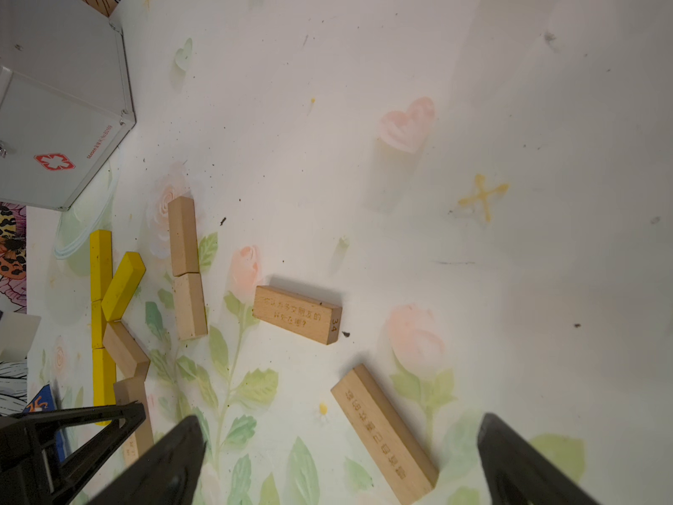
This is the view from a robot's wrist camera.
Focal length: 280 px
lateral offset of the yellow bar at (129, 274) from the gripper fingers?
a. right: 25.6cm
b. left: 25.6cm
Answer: b.
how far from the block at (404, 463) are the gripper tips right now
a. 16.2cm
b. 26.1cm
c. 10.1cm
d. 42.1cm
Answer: c.
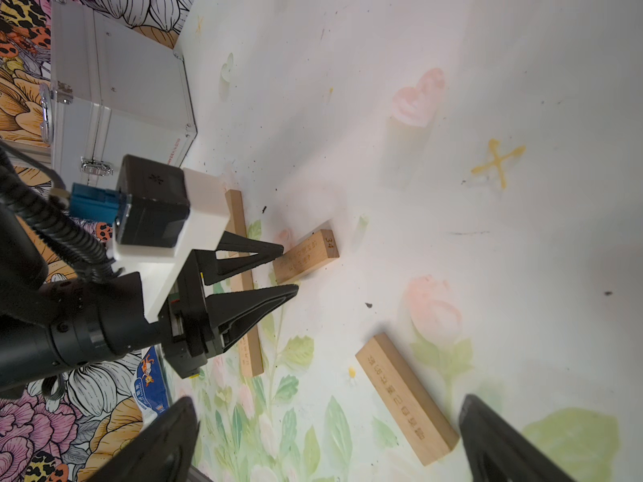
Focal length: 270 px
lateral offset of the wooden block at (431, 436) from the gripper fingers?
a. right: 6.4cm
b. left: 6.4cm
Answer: a.
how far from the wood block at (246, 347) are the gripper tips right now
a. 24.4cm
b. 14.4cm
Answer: a.
